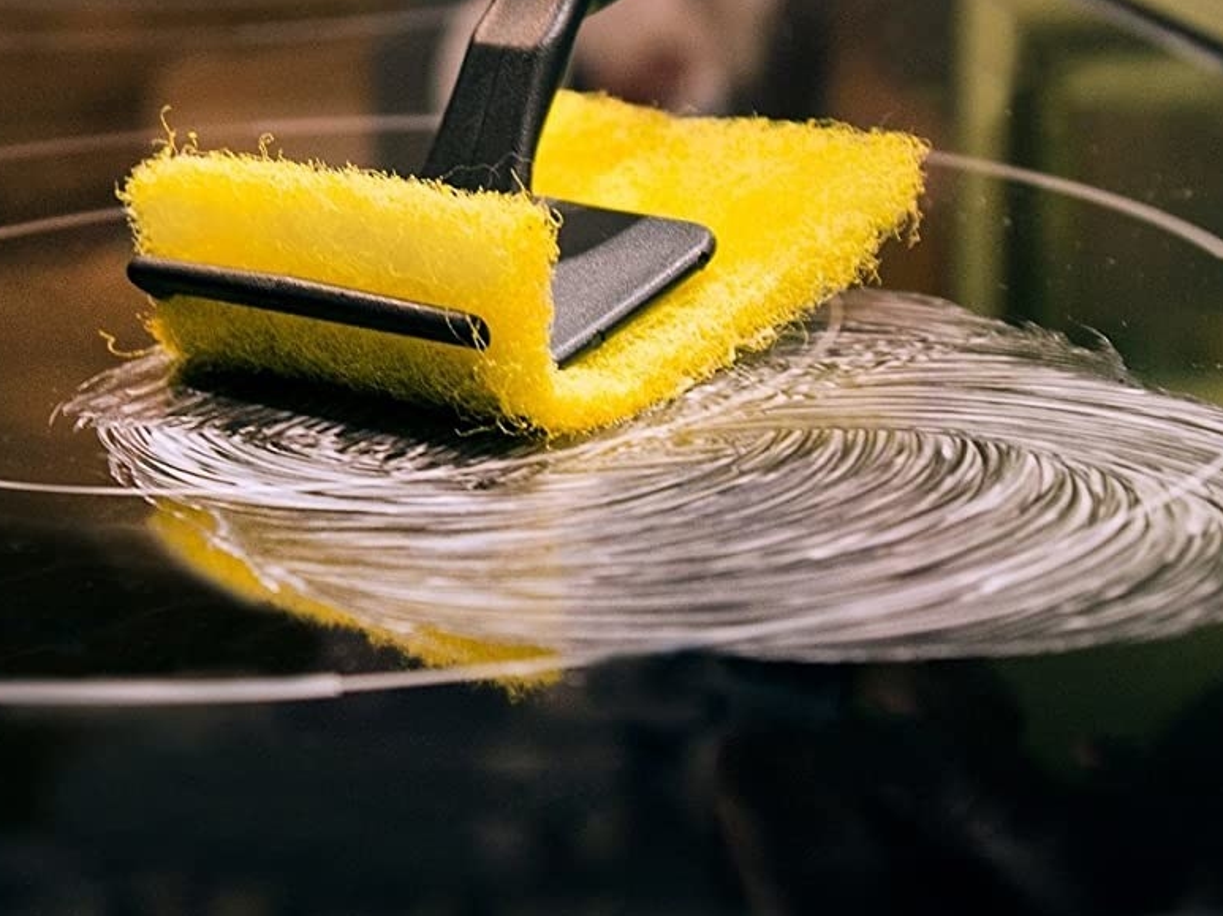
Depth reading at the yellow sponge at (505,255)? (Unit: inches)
15.9

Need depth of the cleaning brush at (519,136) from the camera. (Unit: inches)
17.9

